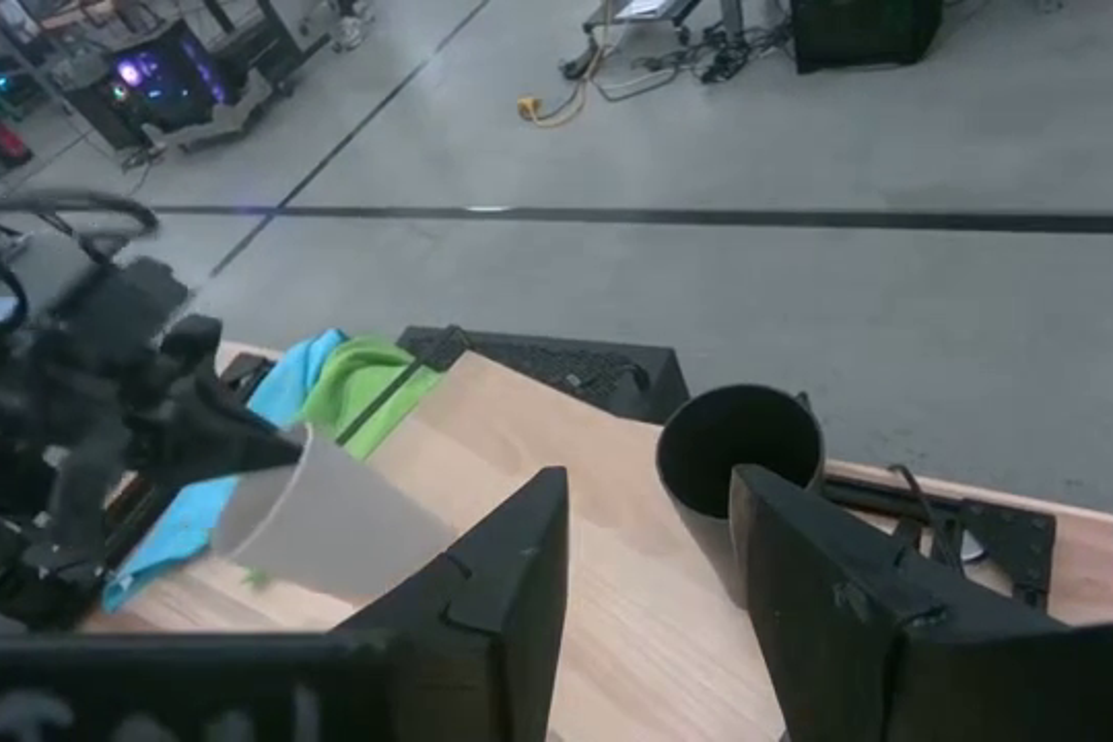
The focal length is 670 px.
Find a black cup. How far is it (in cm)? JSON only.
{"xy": [740, 423], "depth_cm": 34.3}
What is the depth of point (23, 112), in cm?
518.8
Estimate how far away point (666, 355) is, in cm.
111.6
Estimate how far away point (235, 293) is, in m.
3.098
